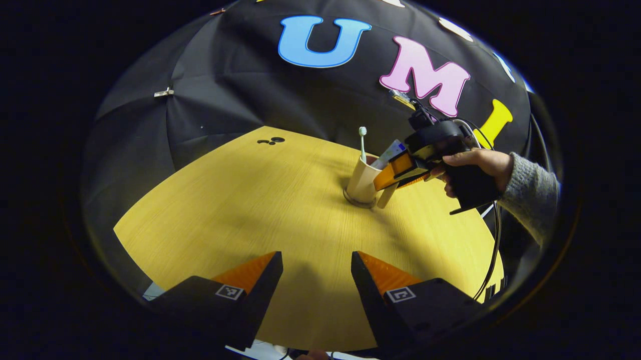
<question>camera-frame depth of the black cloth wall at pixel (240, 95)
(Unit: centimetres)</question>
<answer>Approx. 50.5 cm.</answer>
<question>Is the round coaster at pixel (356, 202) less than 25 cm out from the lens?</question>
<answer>No.</answer>
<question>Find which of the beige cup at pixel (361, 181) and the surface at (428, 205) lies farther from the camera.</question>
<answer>The surface at (428, 205).</answer>
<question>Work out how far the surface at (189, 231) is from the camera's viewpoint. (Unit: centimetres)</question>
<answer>Approx. 19.7 cm.</answer>
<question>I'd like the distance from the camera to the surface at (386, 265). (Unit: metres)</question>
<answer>Approx. 0.118 m.</answer>
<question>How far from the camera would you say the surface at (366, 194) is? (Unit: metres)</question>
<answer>Approx. 0.360 m.</answer>
